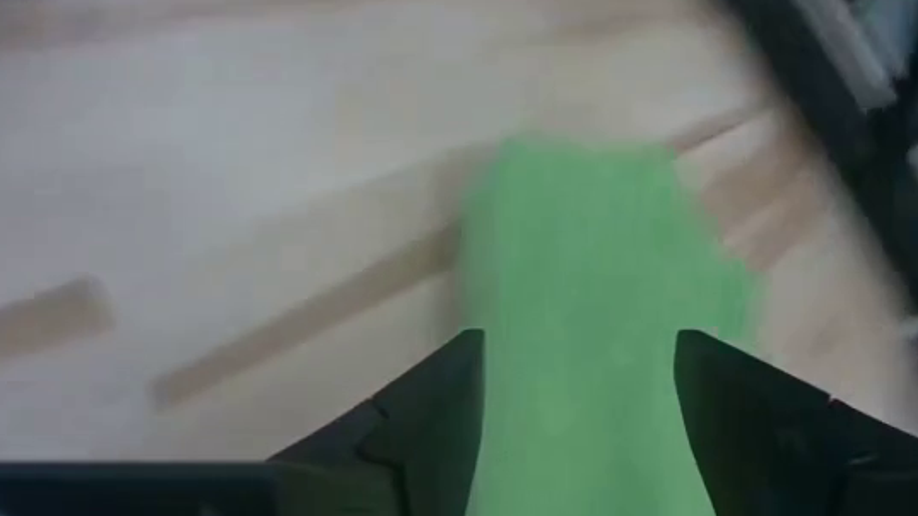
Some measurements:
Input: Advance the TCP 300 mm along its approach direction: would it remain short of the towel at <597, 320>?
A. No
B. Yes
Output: A.
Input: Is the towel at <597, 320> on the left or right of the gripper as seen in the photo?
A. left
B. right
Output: B.
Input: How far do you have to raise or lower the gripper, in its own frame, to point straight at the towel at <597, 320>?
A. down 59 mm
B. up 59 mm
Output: A.
